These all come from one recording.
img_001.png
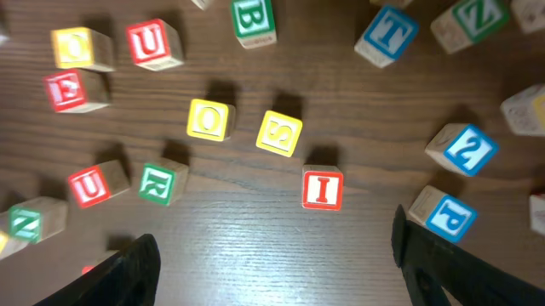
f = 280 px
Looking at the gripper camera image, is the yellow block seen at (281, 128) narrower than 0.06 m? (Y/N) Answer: Y
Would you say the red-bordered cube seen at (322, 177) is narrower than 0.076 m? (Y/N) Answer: Y
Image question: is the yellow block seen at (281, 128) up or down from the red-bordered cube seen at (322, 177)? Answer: up
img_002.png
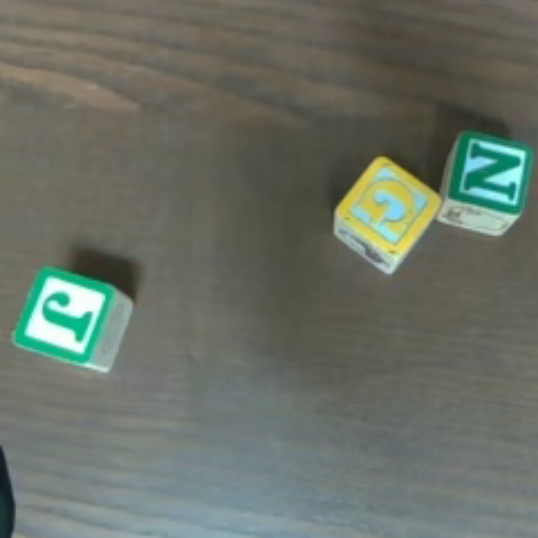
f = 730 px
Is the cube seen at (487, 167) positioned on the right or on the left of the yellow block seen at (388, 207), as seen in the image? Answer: right
